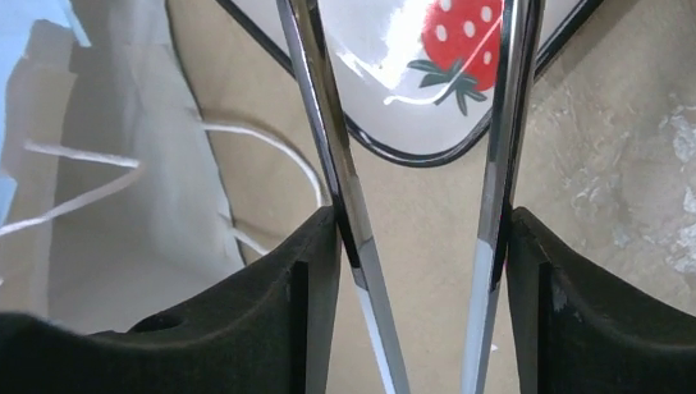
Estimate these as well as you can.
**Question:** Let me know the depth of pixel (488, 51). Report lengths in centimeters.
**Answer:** 19.9 centimeters from the camera.

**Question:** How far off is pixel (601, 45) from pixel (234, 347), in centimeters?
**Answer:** The distance is about 16.1 centimeters.

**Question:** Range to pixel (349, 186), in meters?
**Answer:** 0.131 meters from the camera.

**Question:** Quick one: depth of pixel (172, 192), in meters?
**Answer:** Estimated at 0.410 meters.

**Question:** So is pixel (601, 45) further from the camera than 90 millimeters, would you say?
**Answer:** yes

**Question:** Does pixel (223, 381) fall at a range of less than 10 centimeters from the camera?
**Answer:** yes

